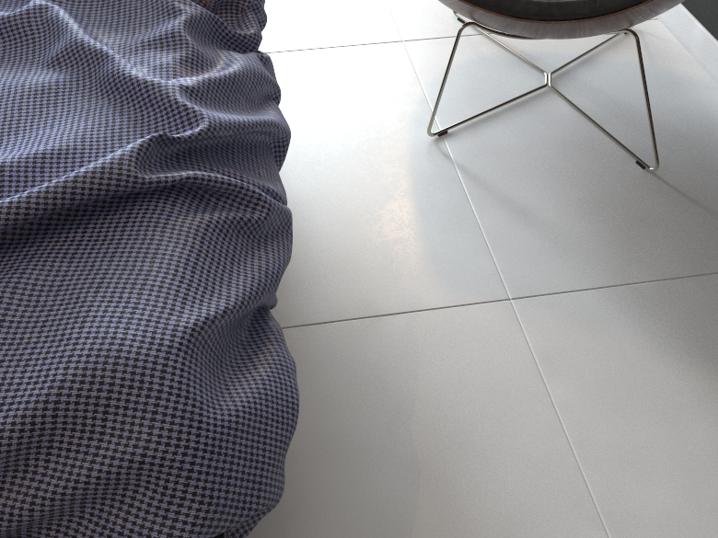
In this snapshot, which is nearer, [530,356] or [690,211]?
[530,356]

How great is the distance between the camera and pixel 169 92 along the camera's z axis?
130 centimetres

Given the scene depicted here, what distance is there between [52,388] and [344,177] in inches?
45.8

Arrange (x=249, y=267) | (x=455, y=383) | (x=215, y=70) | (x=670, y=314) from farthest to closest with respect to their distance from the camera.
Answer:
(x=670, y=314) > (x=455, y=383) > (x=215, y=70) > (x=249, y=267)

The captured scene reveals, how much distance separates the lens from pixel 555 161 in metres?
2.10

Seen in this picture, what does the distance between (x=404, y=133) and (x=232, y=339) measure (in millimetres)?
1126

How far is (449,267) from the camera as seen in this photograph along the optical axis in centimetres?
184

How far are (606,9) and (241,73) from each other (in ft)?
2.74

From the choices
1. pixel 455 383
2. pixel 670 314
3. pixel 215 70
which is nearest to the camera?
pixel 215 70

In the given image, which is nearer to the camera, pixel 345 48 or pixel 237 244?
pixel 237 244

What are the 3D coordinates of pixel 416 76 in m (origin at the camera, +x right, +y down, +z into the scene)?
(0.17, -0.57, 2.36)

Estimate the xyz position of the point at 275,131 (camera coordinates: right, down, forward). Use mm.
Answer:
(-153, -253, 1475)

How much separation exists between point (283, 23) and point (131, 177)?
157 centimetres

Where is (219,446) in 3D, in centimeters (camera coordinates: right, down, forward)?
(-17, 22, 103)

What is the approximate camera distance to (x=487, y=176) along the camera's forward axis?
80.9 inches

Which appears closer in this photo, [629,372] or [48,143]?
[48,143]

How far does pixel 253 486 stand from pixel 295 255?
0.84 metres

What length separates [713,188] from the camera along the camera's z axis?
2031mm

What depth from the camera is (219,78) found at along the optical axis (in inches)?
55.5

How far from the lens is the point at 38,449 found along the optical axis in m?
1.00

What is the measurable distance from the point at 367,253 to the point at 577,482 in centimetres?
66

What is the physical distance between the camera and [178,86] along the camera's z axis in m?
1.32

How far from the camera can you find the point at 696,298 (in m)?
1.78
